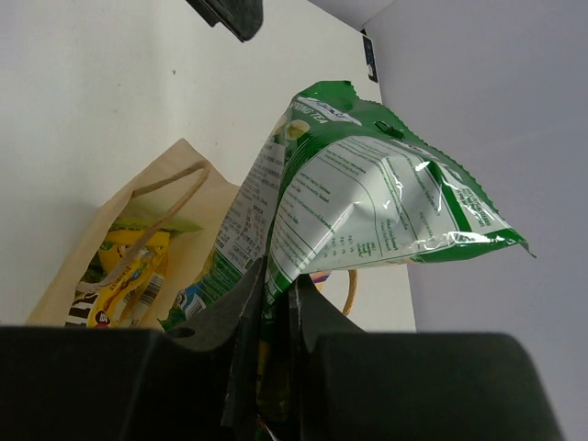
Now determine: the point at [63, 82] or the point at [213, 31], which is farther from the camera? the point at [213, 31]
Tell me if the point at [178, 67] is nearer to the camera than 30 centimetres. no
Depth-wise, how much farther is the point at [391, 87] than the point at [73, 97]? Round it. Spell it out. forty-two centimetres
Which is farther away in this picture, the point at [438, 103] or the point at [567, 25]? the point at [438, 103]
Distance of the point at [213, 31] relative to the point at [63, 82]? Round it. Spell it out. twenty-four centimetres
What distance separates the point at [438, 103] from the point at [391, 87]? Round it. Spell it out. thirteen centimetres
